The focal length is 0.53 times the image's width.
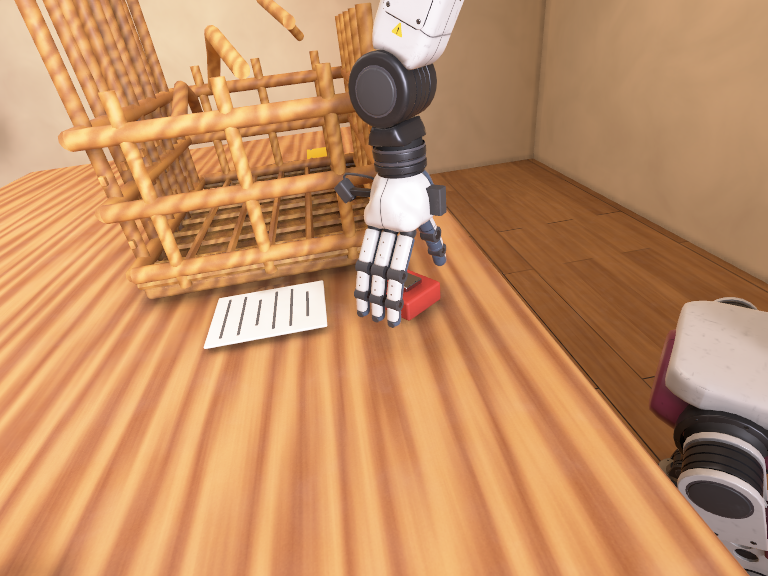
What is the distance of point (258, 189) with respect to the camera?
0.595 meters

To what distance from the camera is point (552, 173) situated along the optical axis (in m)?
3.102

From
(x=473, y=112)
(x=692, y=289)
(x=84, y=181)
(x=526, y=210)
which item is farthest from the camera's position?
(x=473, y=112)

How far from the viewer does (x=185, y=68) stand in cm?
274.8

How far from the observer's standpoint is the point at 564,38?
9.066 ft

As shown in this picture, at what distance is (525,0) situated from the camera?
2871mm

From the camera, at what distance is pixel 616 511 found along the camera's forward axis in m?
0.323

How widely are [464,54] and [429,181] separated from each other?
2987mm

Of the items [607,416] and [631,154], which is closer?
[607,416]

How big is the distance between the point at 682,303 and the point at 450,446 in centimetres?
170.3

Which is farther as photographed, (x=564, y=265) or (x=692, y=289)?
(x=564, y=265)

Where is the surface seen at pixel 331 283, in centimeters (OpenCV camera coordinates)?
(-8.2, -0.7, 66.0)

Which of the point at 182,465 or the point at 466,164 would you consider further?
the point at 466,164

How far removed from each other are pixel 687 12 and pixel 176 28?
109.37 inches

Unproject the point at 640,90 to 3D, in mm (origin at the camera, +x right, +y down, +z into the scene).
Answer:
(1341, -1033, 2202)

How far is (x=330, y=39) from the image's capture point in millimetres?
2799

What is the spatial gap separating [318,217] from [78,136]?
40.0 cm

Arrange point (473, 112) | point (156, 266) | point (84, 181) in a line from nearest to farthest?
point (156, 266)
point (84, 181)
point (473, 112)

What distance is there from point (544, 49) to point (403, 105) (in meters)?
3.236

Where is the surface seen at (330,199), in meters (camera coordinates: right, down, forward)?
(-0.112, -0.186, 0.883)

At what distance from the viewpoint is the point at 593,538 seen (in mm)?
309

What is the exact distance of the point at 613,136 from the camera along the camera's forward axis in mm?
2466

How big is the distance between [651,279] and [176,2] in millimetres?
3056
